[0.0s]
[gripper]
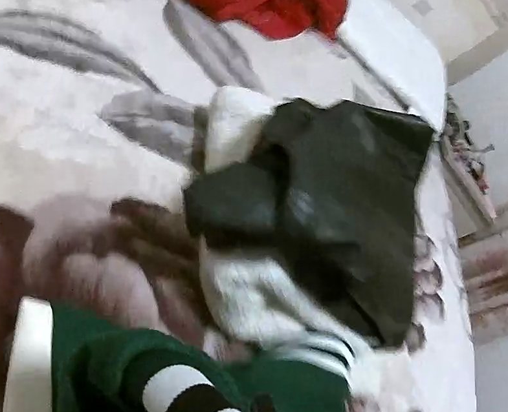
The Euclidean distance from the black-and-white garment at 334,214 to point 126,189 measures 158 millimeters.
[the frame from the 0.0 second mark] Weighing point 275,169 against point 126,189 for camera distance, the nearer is point 275,169.
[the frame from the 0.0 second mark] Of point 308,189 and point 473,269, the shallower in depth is point 308,189.
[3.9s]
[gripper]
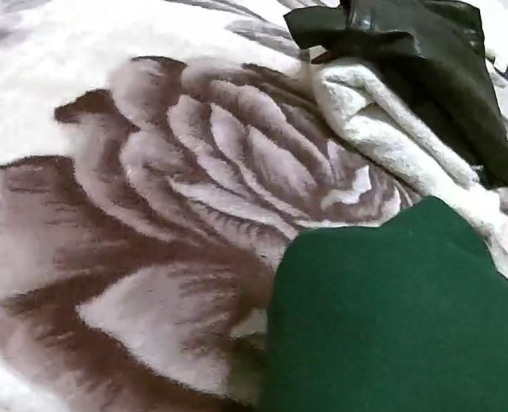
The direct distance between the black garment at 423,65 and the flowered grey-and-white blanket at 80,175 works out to 304 millimeters.
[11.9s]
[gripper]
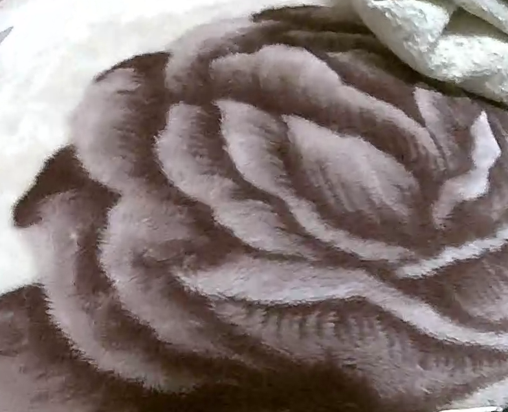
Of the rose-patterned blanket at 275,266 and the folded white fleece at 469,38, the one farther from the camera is the folded white fleece.
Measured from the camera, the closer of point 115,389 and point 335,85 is point 115,389.
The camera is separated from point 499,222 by 176 millimeters.
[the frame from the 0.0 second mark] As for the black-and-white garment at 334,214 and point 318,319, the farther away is point 318,319.
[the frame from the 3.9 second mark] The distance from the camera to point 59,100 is 298 millimeters.
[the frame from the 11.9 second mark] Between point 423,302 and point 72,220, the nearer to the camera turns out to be point 423,302.
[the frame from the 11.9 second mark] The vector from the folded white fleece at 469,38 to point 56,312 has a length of 275 millimeters.
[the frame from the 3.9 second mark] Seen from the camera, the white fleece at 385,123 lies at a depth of 380 millimeters.
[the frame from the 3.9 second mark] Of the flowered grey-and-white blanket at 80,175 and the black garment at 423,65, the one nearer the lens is the flowered grey-and-white blanket.
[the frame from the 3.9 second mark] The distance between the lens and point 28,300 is 192 millimeters.
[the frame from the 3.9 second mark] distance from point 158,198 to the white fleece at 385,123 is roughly 241 millimeters
